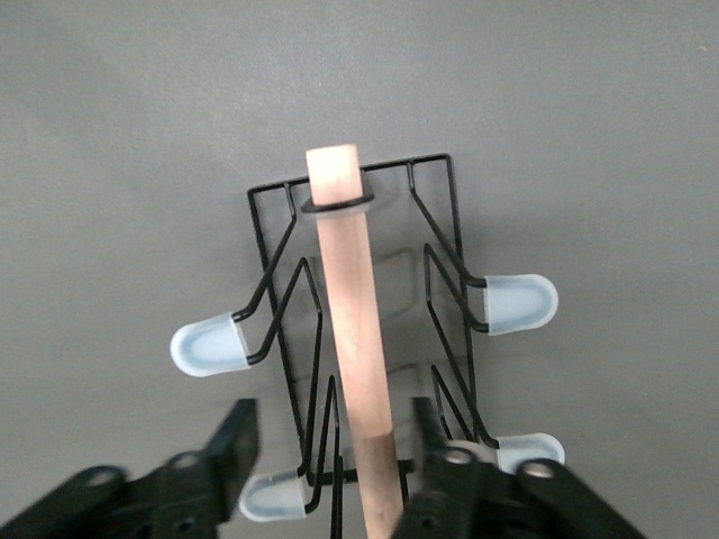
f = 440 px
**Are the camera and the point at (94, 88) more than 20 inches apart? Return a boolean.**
False

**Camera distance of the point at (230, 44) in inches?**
10.3 inches.

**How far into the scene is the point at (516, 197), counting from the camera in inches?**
11.2 inches.

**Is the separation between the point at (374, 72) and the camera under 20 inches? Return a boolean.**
True

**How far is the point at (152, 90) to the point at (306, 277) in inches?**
5.9 inches.

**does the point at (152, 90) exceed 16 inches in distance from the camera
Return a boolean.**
False

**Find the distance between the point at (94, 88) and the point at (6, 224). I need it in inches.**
4.3 inches.

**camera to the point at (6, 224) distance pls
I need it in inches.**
11.1 inches.

